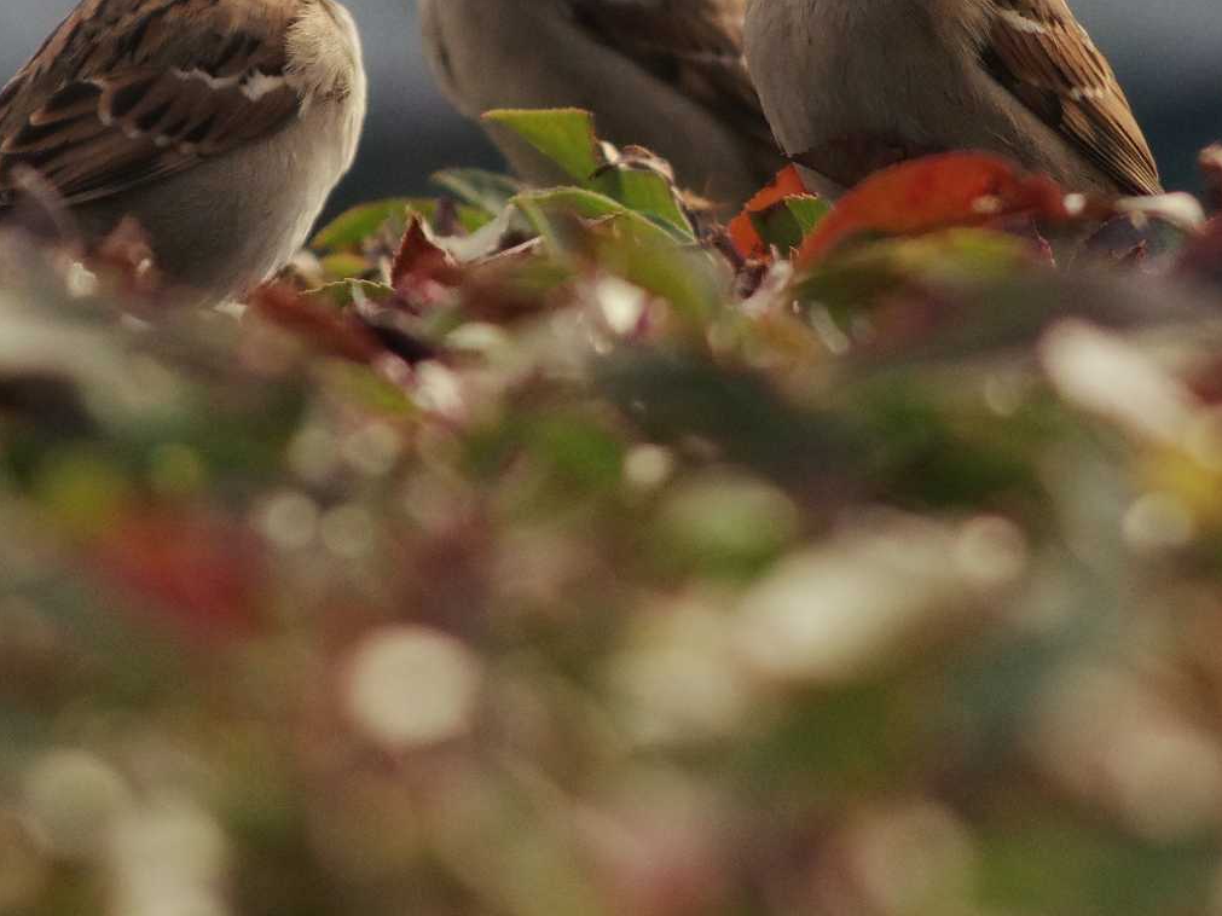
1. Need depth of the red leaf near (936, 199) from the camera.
Estimated at 667 mm.
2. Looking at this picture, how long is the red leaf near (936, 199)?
Maybe 35 mm.
